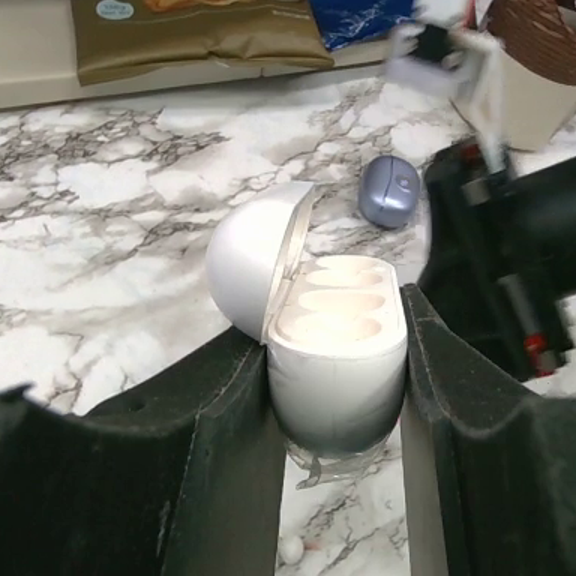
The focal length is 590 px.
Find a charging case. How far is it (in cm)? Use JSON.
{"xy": [326, 314], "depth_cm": 10.2}
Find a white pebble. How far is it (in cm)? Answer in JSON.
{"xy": [293, 546], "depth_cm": 30.0}
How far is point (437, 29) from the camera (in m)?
0.23
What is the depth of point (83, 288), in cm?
35.1
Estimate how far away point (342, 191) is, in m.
0.47
